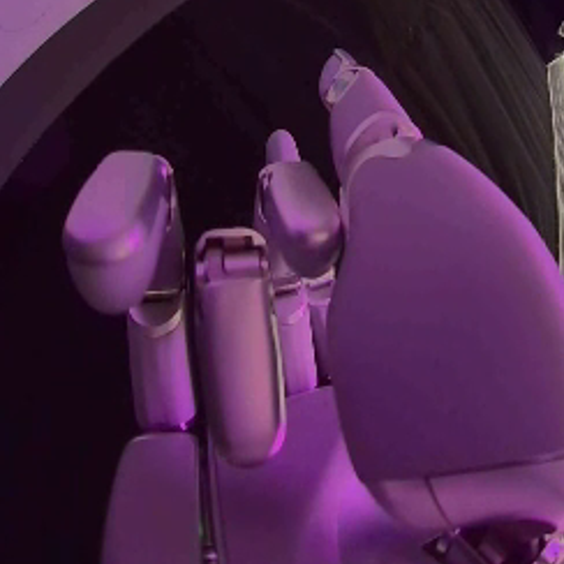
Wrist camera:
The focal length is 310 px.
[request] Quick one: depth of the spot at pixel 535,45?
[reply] 178.8 cm.
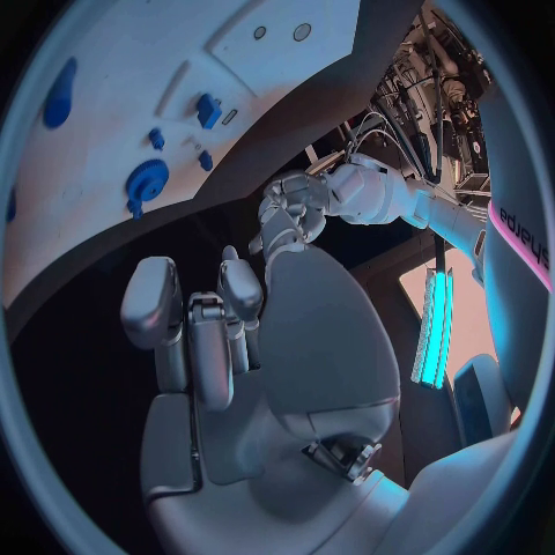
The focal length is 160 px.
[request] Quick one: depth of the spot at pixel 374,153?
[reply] 99.1 cm.
